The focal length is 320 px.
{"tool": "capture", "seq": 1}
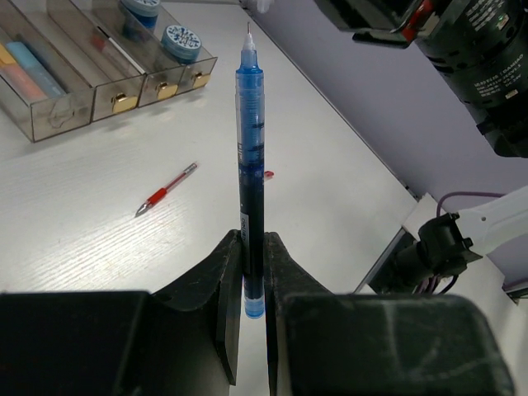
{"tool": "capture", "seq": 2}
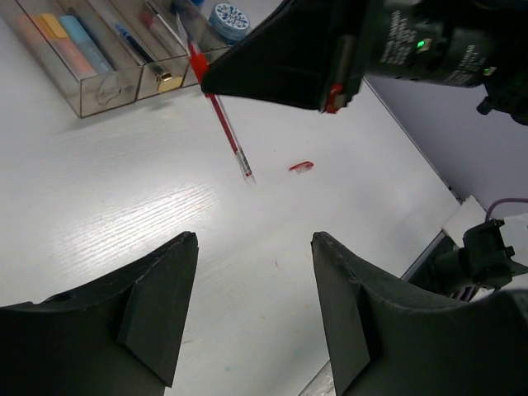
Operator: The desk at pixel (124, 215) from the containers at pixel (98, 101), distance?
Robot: about 14.6 cm
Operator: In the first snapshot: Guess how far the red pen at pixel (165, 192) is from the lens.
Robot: about 44.1 cm
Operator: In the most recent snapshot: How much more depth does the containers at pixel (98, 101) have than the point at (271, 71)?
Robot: about 16.8 cm
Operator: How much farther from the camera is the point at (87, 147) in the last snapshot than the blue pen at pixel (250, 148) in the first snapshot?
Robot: 27.1 cm
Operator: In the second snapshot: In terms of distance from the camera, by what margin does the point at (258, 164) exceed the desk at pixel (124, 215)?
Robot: about 12.9 cm
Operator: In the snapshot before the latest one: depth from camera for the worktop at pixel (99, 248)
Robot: about 36.6 cm
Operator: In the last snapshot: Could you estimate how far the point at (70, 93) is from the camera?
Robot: about 37.7 cm
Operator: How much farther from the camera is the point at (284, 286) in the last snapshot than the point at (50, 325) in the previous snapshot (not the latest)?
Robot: 39.4 cm
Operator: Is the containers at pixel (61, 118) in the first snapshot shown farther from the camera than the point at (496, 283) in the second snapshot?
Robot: no
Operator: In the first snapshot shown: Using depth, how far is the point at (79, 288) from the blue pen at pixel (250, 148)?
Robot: about 31.4 cm
